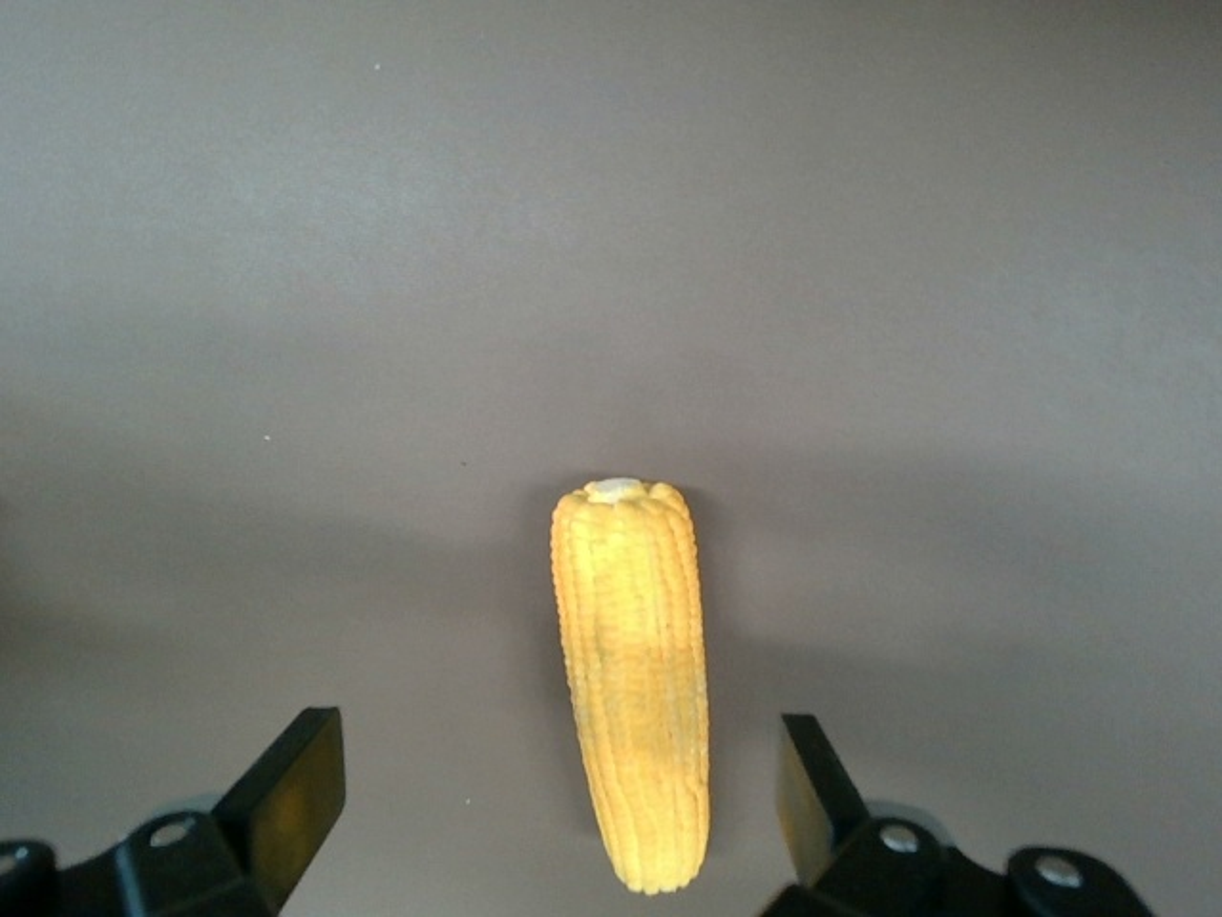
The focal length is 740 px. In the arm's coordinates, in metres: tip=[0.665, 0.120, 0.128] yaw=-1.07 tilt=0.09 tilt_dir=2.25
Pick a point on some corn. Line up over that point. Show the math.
Corn: pixel (625, 577)
Where the gripper would land: (604, 605)
Gap right in the picture: about 0.007 m
Gap up in the picture: about 0.009 m
Picture right, in the arm's axes = (cos(yaw), sin(yaw)) = (cos(-1.07), sin(-1.07)) = (0.480, -0.877)
Picture up, in the arm's axes = (-sin(yaw), cos(yaw)) = (0.877, 0.480)
Move = gap right * picture right + gap up * picture up = 0.007 * (0.480, -0.877) + 0.009 * (0.877, 0.480) = (0.011, -0.002) m
Goal = tip + move = (0.665, 0.120) + (0.011, -0.002) = (0.676, 0.118) m
Length of the move = sqrt(0.011^2 + (-0.002)^2) = 0.011 m
Lined up before moving (within 0.02 m)? 0.011 < 0.02, so yes
